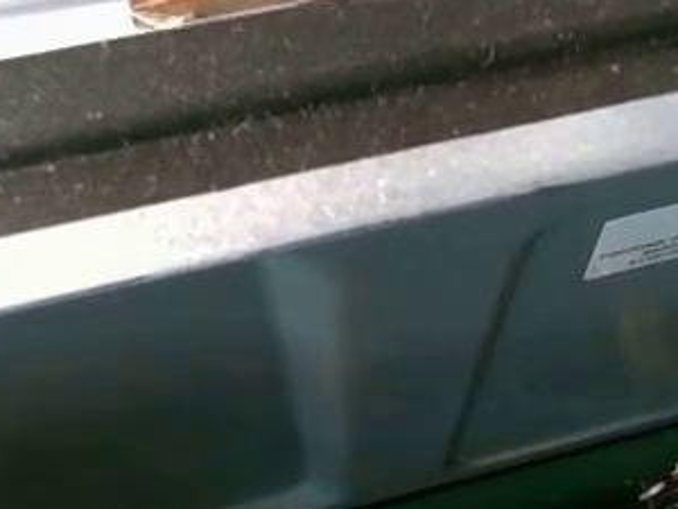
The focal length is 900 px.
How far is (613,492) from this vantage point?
7.68 inches

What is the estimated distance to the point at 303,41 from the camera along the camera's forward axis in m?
0.064

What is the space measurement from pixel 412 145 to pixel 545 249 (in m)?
0.043

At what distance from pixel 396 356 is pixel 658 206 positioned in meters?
0.041

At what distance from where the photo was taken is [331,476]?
17.1 centimetres

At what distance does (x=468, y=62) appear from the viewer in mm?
64

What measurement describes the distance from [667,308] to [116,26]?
0.682 ft

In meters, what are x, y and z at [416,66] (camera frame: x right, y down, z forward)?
(0.006, -0.013, 0.063)

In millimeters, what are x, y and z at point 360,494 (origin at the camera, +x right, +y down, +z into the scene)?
(5, 50, 187)

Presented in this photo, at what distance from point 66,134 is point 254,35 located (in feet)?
0.048

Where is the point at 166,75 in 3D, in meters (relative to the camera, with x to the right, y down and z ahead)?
(-0.012, -0.012, 0.063)

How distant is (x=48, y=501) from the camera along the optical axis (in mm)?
150

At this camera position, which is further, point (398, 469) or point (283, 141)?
point (398, 469)

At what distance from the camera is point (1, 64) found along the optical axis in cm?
6.4

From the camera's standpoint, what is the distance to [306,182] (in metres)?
0.061

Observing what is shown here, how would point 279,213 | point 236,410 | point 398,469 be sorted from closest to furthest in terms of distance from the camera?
point 279,213 → point 236,410 → point 398,469

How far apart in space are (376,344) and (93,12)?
20.9cm

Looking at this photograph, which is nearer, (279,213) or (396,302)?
(279,213)

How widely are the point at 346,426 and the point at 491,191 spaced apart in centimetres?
9.1

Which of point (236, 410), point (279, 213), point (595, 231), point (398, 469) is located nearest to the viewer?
point (279, 213)

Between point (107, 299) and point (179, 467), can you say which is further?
point (179, 467)

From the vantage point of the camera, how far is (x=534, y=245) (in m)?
0.098

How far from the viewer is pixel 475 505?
0.196 m
